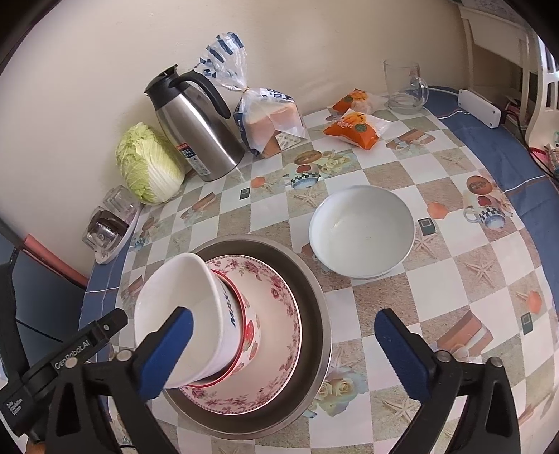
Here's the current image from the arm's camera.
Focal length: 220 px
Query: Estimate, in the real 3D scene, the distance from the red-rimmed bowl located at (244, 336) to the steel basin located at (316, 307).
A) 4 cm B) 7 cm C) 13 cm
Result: B
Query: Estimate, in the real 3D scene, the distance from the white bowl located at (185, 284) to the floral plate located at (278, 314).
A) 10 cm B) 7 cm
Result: A
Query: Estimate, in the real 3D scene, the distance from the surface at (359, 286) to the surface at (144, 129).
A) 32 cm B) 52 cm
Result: B
